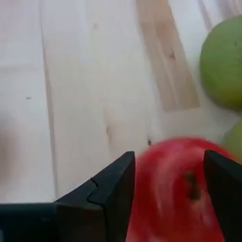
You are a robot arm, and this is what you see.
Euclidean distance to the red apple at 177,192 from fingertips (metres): 0.017
